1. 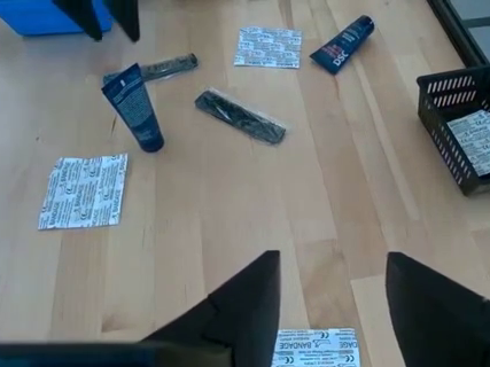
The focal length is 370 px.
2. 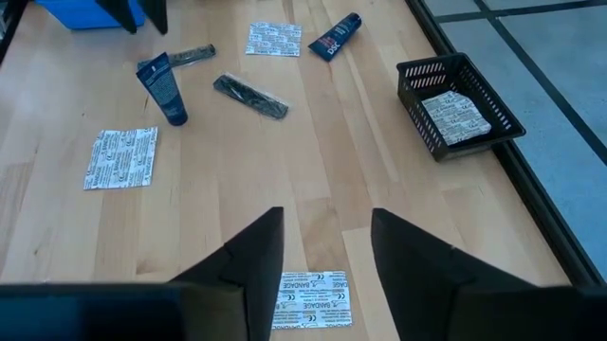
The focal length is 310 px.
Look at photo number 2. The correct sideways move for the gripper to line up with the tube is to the left.
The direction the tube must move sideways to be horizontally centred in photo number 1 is right.
